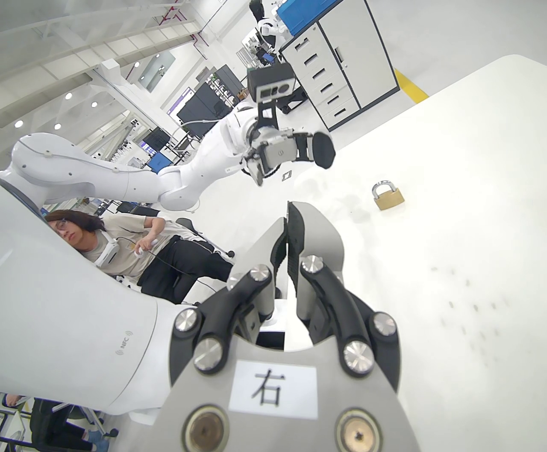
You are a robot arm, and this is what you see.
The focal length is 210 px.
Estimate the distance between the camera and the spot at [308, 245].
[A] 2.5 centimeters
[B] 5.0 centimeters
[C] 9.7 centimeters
[C]
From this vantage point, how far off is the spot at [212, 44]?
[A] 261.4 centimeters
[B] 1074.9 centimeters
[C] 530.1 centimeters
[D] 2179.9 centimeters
[C]
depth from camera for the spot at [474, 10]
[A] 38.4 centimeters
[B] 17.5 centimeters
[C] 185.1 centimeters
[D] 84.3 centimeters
[C]
